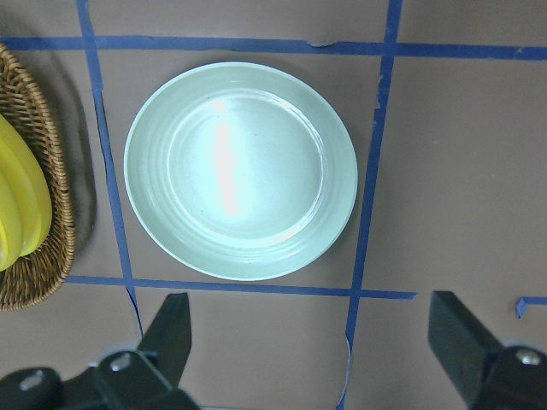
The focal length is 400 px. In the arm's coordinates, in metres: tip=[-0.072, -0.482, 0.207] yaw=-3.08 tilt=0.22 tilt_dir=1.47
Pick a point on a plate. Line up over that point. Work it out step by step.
Plate: at (240, 164)
Going straight down, the gripper lands at: (306, 152)
Gap right in the picture ≈ -0.058 m
Gap up in the picture ≈ -0.010 m
Picture right, in the arm's axes = (cos(yaw), sin(yaw)) = (cos(-3.08), sin(-3.08)) = (-0.998, -0.062)
Picture up, in the arm's axes = (-sin(yaw), cos(yaw)) = (0.062, -0.998)
Move = gap right × picture right + gap up × picture up = -0.058 × (-0.998, -0.062) + (-0.010) × (0.062, -0.998) = (0.057, 0.014) m
New position = tip + move = (-0.072, -0.482) + (0.057, 0.014) = (-0.015, -0.468) m
Length of the move = √(0.057² + 0.014²) = 0.059 m
Lined up to begin with (within 0.02 m)? 0.059 ≥ 0.02, so no
